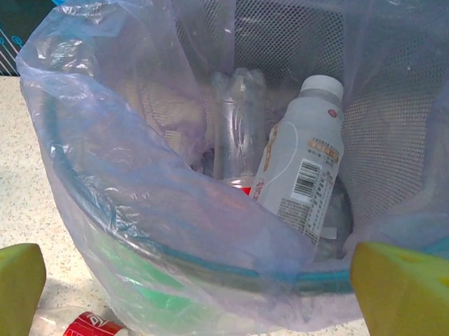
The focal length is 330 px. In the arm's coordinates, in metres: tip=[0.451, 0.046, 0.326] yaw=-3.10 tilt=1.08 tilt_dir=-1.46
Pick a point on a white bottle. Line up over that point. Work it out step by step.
White bottle: pixel (300, 160)
Going straight down, the gripper lands at: (209, 285)
Gap right in the picture ≈ 0.069 m
Gap up in the picture ≈ 0.122 m
Picture right, in the arm's axes = (cos(yaw), sin(yaw)) = (cos(-3.10), sin(-3.10)) = (-0.999, -0.042)
Picture up, in the arm's axes = (-sin(yaw), cos(yaw)) = (0.042, -0.999)
Move = gap right × picture right + gap up × picture up = 0.069 × (-0.999, -0.042) + 0.122 × (0.042, -0.999) = (-0.064, -0.125) m
Target = tip + move = (0.451, 0.046) + (-0.064, -0.125) = (0.387, -0.079) m
Length of the move = √((-0.064)² + (-0.125)²) = 0.140 m
Lined up to begin with (within 0.02 m)? 0.140 ≥ 0.02, so no
